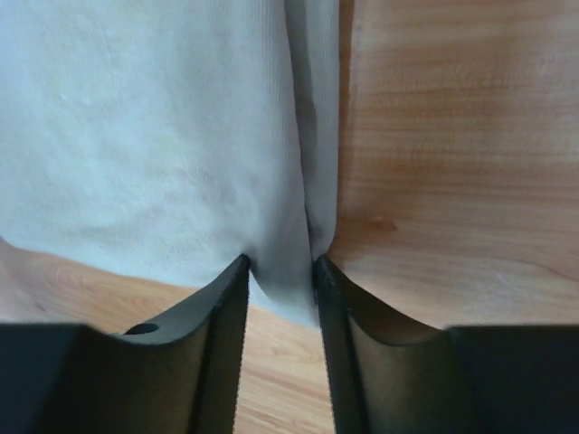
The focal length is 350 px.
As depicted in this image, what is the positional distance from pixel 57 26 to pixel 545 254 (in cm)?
18.5

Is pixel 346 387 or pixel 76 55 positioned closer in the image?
pixel 346 387

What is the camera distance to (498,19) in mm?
80

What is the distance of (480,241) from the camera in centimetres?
11.3

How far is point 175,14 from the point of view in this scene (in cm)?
11.1

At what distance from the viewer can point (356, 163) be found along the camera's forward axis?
11.6 cm

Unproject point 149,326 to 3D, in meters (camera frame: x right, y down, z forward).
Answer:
(-0.030, 0.024, 0.076)

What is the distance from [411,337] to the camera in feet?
0.217

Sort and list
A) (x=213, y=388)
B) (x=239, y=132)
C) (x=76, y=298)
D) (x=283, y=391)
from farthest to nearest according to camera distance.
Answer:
(x=76, y=298) → (x=283, y=391) → (x=239, y=132) → (x=213, y=388)

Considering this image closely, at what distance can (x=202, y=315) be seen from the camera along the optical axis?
0.274 ft

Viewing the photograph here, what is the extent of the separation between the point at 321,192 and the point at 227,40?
0.059 m

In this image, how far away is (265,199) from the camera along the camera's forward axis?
133 millimetres

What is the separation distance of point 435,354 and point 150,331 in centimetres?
5.5

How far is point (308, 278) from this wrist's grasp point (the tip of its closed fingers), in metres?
0.013

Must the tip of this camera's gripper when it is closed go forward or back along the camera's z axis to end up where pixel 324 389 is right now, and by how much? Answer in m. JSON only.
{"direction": "forward", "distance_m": 0.059}

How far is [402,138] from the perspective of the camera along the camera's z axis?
105 mm

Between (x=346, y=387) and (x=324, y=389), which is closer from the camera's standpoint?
(x=346, y=387)

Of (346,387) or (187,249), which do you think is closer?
(346,387)

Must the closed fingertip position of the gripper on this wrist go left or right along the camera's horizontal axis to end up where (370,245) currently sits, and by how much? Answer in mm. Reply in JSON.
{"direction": "right", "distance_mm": 33}

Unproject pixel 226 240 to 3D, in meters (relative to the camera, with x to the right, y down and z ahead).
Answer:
(-0.026, 0.011, 0.153)

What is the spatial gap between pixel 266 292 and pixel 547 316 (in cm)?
10.5

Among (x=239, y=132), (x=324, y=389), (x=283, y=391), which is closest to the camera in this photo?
(x=239, y=132)

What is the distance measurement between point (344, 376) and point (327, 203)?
6.0cm

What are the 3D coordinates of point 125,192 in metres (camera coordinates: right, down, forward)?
(-0.074, -0.011, 0.161)

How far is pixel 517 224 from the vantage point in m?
0.105

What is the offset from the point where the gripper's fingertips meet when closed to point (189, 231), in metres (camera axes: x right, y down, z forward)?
(-0.042, -0.013, 0.009)

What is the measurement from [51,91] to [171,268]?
0.094m
